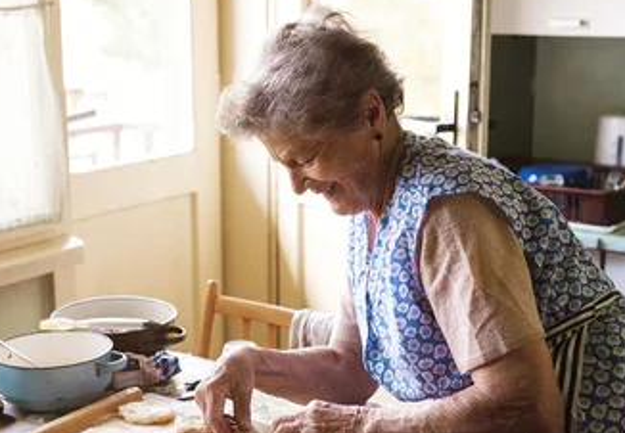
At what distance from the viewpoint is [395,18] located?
2974 mm

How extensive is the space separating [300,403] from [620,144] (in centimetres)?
158

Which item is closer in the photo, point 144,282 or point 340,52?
point 340,52

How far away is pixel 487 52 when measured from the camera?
109 inches

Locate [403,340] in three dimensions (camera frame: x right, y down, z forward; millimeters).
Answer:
(126, 172, 1479)

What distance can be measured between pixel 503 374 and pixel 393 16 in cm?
180

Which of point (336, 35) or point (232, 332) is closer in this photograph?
point (336, 35)

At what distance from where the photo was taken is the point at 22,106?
2.20m

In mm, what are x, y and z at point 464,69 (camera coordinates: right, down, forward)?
(383, -369, 2744)

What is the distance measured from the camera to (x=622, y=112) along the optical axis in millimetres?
3051

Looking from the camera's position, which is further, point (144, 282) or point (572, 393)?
point (144, 282)

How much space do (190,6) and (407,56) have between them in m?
0.66

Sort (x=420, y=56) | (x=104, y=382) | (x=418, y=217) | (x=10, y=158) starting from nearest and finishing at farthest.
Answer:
(x=418, y=217), (x=104, y=382), (x=10, y=158), (x=420, y=56)

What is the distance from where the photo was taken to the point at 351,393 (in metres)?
1.77

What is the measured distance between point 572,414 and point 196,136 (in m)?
1.94

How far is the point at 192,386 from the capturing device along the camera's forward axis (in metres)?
1.82

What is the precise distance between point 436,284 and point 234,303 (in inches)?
35.8

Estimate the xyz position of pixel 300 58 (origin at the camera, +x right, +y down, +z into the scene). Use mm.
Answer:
(-18, -216, 1471)

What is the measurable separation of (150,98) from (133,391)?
1489 millimetres

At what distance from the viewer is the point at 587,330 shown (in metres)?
1.50

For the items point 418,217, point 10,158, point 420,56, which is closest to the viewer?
point 418,217

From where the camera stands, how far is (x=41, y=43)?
87.0 inches

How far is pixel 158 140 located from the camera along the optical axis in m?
3.12
